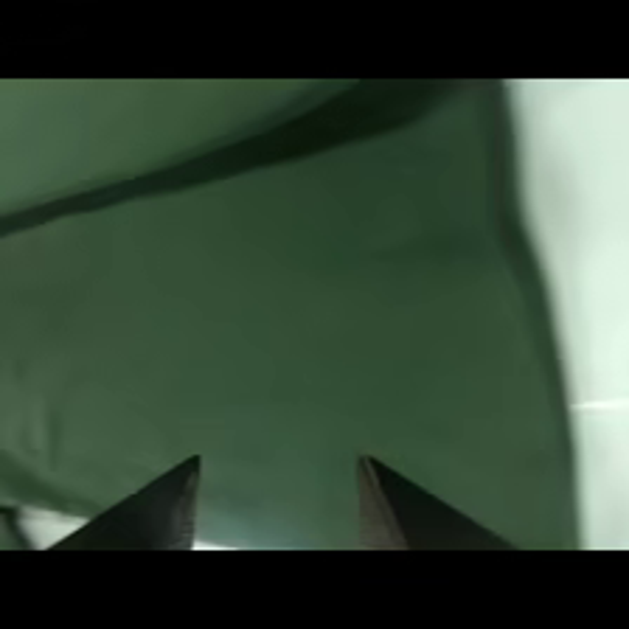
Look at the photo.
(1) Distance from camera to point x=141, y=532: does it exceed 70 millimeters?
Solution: Yes
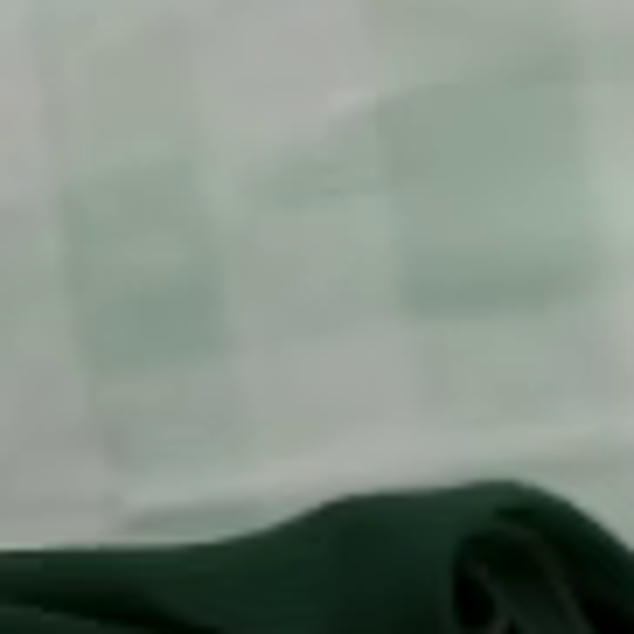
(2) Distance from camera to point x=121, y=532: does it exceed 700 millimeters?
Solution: No
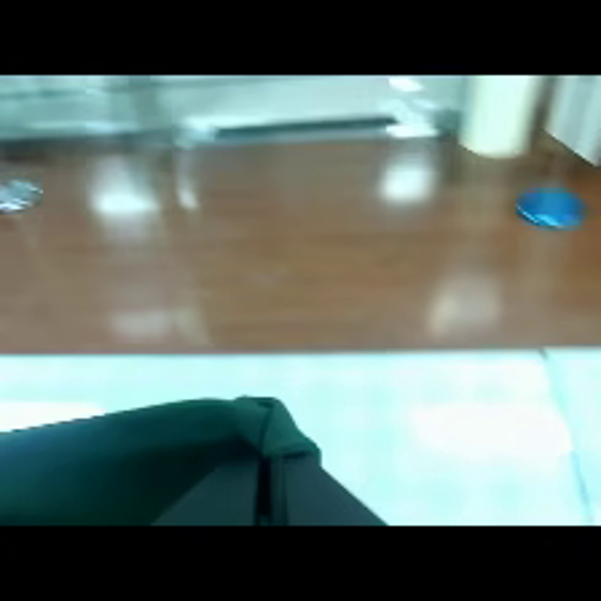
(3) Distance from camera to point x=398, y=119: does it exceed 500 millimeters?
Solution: Yes
